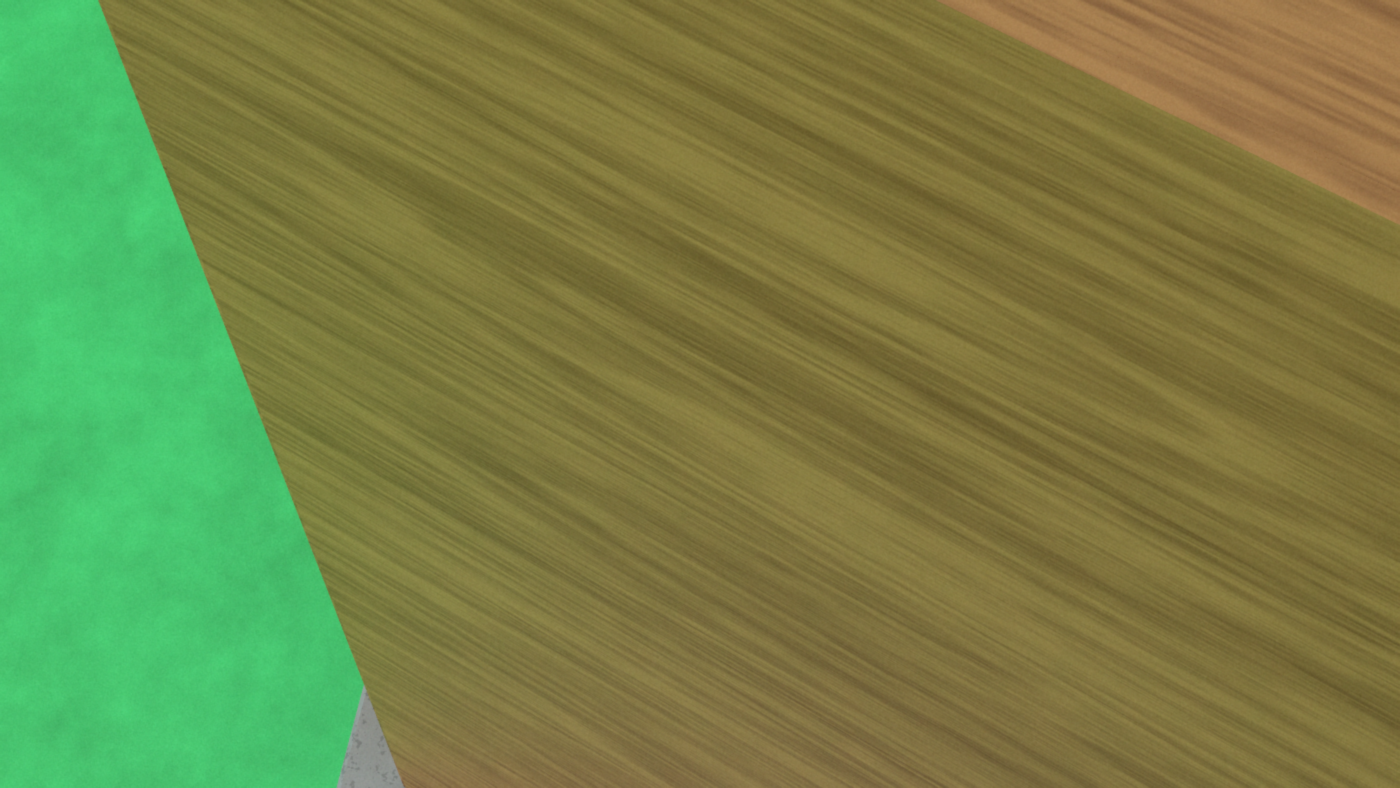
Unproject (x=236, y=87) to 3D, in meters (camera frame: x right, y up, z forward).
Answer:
(-0.084, 0.055, 0.406)

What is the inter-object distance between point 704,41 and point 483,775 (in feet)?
1.560

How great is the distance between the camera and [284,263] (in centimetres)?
46.4

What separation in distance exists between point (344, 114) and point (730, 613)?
15.1cm

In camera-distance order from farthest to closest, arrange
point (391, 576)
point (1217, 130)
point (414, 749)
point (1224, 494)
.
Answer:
point (414, 749), point (391, 576), point (1224, 494), point (1217, 130)

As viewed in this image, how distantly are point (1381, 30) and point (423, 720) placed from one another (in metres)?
0.512

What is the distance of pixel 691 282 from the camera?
1.206 feet

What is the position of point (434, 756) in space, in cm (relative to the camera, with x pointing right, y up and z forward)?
(-9.0, -12.3, 76.1)

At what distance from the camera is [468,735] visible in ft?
2.327

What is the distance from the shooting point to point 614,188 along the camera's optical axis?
356 mm

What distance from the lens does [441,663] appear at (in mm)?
656

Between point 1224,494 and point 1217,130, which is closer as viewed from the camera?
point 1217,130

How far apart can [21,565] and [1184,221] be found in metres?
1.424

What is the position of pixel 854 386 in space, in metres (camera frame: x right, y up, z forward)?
(0.025, 0.001, 0.365)

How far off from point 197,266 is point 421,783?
96.4 cm

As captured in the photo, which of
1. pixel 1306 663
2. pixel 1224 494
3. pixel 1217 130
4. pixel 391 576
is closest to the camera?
pixel 1217 130

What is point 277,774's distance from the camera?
1.519 meters

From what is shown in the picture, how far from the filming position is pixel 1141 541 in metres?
0.353

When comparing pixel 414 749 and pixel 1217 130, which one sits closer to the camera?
pixel 1217 130

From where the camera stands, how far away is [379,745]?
85.8 cm

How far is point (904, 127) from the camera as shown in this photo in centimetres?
29.6

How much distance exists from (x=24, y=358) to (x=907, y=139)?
4.806ft

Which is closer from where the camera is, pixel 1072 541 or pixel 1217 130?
pixel 1217 130
